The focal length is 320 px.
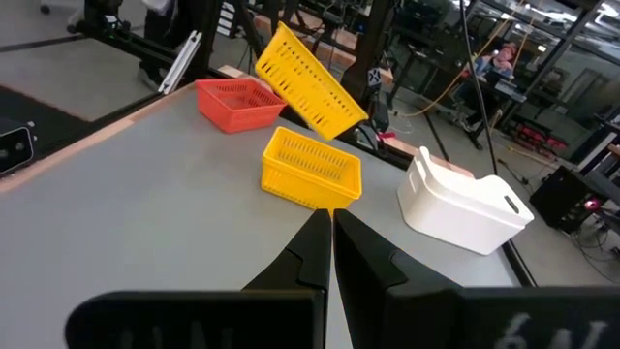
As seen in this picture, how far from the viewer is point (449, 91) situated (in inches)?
151.85

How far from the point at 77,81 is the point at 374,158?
2.232 meters

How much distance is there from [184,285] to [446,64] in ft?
13.202

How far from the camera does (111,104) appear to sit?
200.9 centimetres

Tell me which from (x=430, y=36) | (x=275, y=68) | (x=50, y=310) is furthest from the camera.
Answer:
(x=430, y=36)

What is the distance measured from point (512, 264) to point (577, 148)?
15.377ft

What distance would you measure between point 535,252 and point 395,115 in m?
1.927

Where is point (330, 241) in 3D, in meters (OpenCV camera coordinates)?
(0.006, 0.018, 0.083)

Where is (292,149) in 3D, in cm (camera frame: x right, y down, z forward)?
(-2.9, -4.0, 56.1)

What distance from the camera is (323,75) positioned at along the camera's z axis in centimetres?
36.9

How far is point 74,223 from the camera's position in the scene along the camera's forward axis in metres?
0.324

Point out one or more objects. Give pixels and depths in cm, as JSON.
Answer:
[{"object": "yellow basket", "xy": [309, 79], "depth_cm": 37.1}]

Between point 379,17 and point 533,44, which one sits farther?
point 533,44

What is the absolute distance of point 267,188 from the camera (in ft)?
1.575

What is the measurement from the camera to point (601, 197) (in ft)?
8.682

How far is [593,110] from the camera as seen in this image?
3.959 meters

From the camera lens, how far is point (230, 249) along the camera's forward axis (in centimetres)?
37.0

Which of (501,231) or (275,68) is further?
(501,231)
